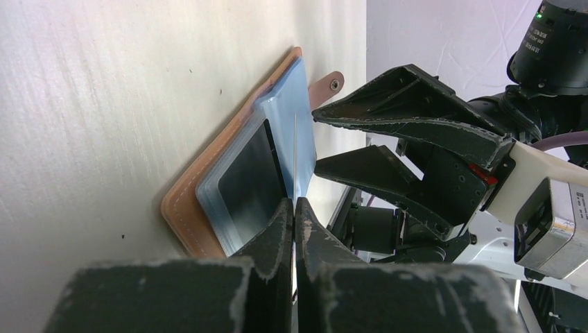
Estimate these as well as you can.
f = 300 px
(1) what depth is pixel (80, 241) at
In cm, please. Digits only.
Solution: 8.0
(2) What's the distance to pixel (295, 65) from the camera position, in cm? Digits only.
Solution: 19.3
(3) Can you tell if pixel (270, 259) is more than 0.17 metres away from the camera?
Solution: no
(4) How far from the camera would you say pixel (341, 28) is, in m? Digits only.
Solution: 0.351
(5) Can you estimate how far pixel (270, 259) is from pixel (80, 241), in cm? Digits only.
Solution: 5.2
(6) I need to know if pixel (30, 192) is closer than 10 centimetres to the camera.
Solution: yes
